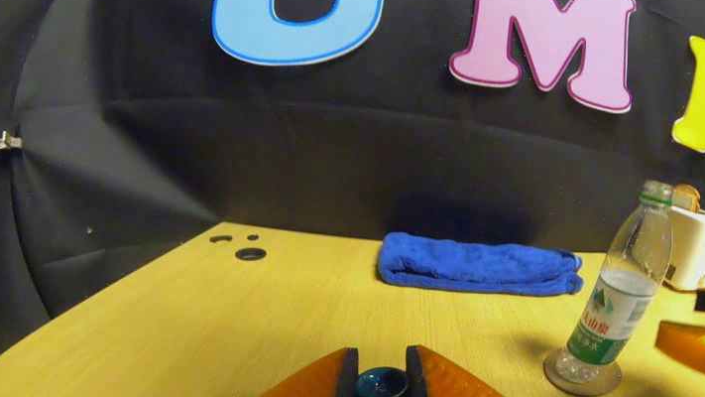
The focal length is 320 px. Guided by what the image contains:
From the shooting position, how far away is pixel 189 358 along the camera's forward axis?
0.243 meters

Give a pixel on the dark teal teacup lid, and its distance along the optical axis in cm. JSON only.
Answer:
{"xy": [382, 386], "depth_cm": 10.5}

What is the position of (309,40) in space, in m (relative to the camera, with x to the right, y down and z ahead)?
(-0.069, -0.277, 0.432)

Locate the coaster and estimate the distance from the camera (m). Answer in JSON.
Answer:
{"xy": [583, 376], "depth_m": 0.193}

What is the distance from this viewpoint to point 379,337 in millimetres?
311

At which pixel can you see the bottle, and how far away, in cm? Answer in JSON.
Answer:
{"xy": [618, 294], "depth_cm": 17.6}

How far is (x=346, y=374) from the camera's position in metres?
0.109

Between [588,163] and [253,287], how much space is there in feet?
1.943

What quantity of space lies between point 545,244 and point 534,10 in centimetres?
48.2

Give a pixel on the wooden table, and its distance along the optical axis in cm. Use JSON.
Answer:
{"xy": [216, 329], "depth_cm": 30.1}

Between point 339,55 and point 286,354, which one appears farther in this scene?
point 339,55

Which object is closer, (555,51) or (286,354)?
(286,354)

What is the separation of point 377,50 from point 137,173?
0.543 m

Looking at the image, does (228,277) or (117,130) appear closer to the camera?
(228,277)

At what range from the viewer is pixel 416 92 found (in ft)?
1.484

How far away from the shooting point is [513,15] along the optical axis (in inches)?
14.54

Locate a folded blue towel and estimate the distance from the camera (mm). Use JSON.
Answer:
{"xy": [479, 264], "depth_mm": 459}

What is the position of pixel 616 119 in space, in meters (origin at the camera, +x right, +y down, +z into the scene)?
(0.458, -0.164, 0.398)

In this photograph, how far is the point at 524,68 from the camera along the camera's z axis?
0.404 meters

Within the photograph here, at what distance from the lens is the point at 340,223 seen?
1.911 feet

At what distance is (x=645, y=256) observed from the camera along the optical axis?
0.532 feet

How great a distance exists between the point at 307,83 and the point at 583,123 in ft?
1.523
